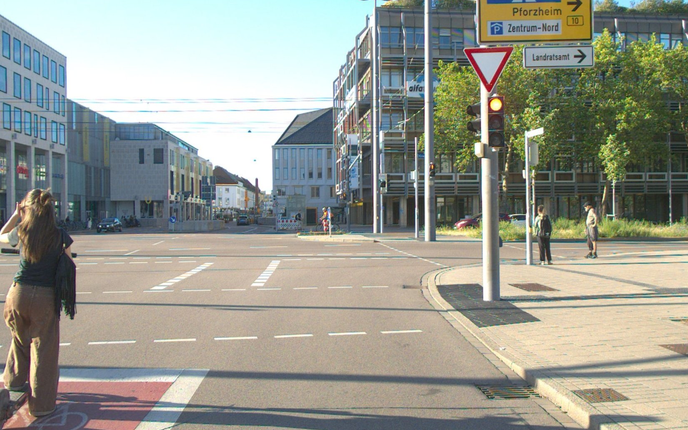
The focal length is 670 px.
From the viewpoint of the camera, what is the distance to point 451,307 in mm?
10674

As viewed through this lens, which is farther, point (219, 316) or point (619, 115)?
point (619, 115)

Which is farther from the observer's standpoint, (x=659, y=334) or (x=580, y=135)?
(x=580, y=135)

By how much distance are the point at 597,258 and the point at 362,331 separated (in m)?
14.1

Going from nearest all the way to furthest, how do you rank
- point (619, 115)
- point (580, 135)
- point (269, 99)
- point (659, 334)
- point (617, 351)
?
point (617, 351)
point (659, 334)
point (269, 99)
point (619, 115)
point (580, 135)

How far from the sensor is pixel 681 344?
23.6 feet

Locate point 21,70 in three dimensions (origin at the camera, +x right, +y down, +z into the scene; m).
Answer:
(-34.97, -14.96, 73.02)

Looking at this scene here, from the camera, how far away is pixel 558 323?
345 inches

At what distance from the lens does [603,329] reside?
8194 mm

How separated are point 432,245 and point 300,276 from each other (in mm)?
12038

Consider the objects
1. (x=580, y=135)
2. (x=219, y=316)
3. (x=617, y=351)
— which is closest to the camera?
(x=617, y=351)

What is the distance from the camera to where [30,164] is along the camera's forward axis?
7568 centimetres

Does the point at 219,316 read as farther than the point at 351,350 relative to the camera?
Yes

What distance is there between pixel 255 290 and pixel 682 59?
63032 mm

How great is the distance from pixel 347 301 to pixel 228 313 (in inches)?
90.7

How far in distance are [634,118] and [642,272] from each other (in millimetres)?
43869

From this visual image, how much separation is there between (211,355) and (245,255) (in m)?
15.0

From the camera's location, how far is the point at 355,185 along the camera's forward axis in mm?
66922

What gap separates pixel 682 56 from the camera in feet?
208

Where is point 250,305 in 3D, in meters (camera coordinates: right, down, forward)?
(-1.49, 1.37, 10.66)

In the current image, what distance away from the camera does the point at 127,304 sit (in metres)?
10.7

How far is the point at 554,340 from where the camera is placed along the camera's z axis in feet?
25.2

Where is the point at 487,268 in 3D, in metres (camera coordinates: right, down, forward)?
(3.63, 1.30, 16.99)
